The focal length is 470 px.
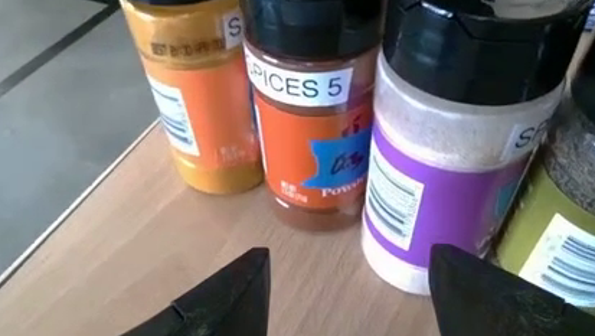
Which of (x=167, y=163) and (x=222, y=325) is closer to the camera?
(x=222, y=325)

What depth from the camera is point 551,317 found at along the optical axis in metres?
0.067

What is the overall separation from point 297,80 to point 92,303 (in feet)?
0.373

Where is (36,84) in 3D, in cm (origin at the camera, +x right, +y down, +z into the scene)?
(-96.0, -30.7, 172.8)

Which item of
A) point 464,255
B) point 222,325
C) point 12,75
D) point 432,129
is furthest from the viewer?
point 12,75

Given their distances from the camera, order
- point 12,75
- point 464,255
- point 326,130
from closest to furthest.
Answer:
1. point 464,255
2. point 326,130
3. point 12,75

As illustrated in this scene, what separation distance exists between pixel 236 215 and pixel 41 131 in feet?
5.214

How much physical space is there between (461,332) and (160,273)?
127mm

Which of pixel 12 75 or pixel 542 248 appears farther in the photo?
pixel 12 75

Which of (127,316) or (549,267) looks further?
(127,316)

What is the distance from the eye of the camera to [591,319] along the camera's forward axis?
0.066 m

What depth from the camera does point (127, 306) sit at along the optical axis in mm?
171

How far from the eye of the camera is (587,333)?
0.202ft

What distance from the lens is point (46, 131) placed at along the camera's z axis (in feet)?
5.081

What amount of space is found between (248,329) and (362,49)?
0.279 feet

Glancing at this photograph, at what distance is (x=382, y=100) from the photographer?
0.420 feet

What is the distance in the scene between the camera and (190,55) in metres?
0.157

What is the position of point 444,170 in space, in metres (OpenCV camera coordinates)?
(0.039, 0.001, 0.124)

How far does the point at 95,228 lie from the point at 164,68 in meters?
0.080

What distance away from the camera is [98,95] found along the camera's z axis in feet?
5.450

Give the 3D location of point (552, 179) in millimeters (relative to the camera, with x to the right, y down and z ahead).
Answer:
(68, 3, 123)

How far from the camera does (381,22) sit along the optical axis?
0.431ft

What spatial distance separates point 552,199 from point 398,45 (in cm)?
6.0
